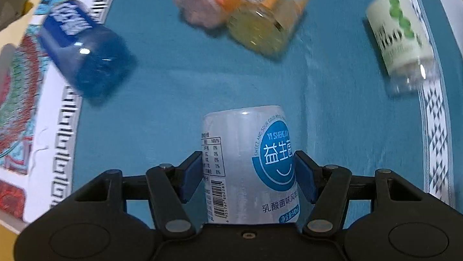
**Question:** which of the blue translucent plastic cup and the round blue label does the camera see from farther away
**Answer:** the blue translucent plastic cup

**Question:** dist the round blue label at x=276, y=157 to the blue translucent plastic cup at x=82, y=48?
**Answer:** around 16.9 centimeters

